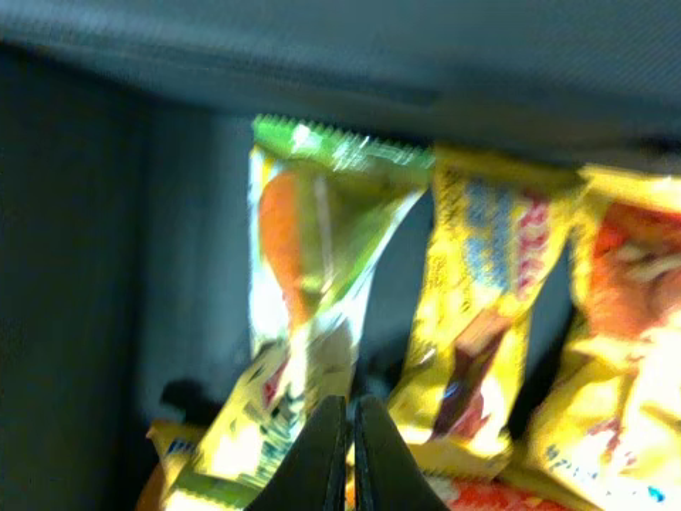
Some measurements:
- Compare the depth of the spot at (199, 51) and the spot at (173, 90). Which is farther? Answer in a sentence.
- That would be the spot at (173, 90).
- Compare the depth of the spot at (556, 251) and the spot at (233, 268). Which is farther? Answer in a sentence.
- That would be the spot at (233, 268).
- Compare the depth of the spot at (527, 155) and the spot at (566, 66). Which is farther? Answer in a sentence.
- That would be the spot at (527, 155).
- How much distance separates the camera from the spot at (508, 400)? Tell me briefly.
- Depth: 14.1cm.
- How far is it from the spot at (199, 51) over to the spot at (527, 155)? Tell me briefly.
- approx 10.1cm
